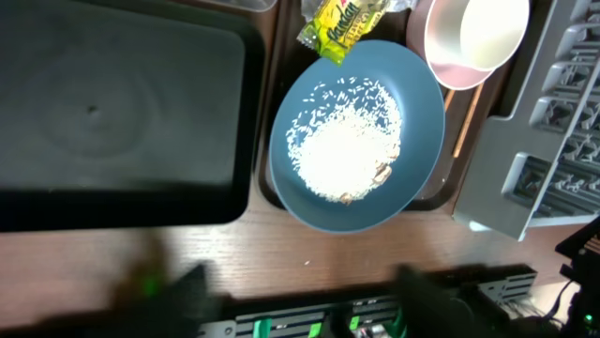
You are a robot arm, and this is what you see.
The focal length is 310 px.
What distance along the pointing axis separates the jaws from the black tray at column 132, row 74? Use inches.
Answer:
7.6 inches
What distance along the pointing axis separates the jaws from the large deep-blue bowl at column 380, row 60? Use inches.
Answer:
9.8 inches
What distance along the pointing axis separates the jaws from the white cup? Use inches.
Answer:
8.7 inches
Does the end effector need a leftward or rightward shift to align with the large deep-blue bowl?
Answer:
right
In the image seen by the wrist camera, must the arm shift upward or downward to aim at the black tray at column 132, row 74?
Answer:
up
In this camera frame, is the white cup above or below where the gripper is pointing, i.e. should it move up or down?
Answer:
up
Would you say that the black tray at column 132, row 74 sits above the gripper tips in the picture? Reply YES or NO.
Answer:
YES
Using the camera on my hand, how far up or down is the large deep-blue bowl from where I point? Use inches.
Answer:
1.4 inches up
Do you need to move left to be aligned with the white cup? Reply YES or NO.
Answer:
NO
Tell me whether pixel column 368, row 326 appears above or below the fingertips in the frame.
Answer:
below
